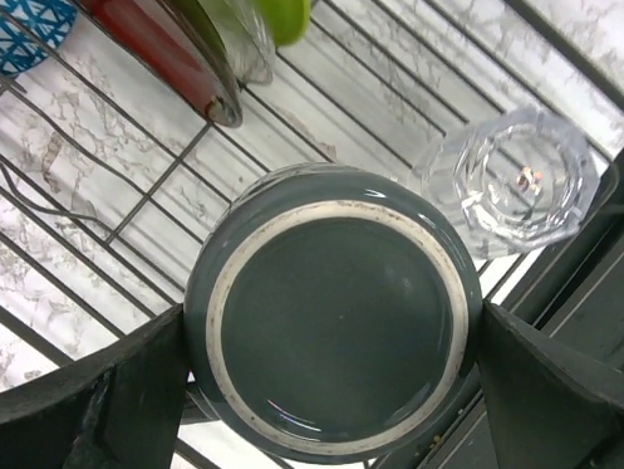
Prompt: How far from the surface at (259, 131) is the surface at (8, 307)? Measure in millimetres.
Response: 202 mm

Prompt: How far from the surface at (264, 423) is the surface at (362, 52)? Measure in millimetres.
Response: 271 mm

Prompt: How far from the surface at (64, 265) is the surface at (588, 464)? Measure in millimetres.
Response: 331 mm

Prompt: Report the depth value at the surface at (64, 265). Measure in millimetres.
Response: 333 mm

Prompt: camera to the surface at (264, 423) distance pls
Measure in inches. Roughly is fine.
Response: 5 in

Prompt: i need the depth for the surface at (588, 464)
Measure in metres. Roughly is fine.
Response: 0.08 m

